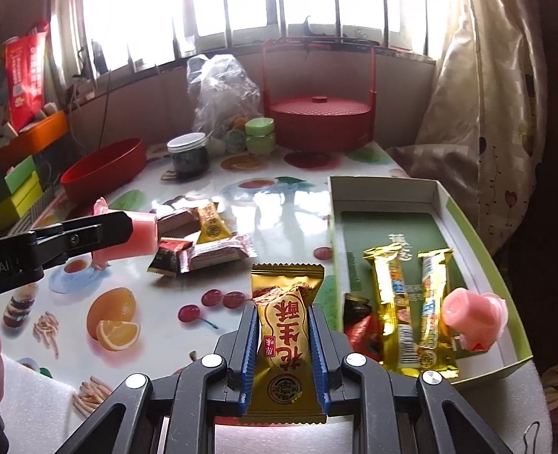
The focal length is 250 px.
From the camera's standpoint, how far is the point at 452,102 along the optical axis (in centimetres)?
51.2

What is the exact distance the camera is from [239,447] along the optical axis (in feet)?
0.356

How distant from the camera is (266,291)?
121mm

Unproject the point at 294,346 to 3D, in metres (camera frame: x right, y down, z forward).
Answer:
(0.007, 0.049, 0.095)

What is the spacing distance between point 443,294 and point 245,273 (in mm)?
176

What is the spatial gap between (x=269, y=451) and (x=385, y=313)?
12.2 centimetres

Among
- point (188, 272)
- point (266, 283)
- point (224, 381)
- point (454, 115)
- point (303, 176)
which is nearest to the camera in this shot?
point (224, 381)

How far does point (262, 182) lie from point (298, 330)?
0.293 metres

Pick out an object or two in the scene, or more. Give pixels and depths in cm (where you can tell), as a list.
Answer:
- open green box (442,218): 26.2 cm
- red wrapper (362,332): 14.9 cm
- patterned curtain (481,103)
- gold snack packet (286,343): 9.6 cm
- barred window (239,5)

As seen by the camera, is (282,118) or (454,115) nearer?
(282,118)

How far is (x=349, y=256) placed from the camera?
0.774 ft

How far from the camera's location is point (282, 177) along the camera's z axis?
1.231 feet

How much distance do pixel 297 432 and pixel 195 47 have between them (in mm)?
770

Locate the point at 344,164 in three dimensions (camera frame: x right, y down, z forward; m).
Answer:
(0.110, -0.107, 0.404)

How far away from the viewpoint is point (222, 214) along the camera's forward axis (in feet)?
1.023

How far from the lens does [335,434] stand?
0.372 ft

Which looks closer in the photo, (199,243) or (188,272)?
(188,272)

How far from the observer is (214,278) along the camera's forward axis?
0.230 meters
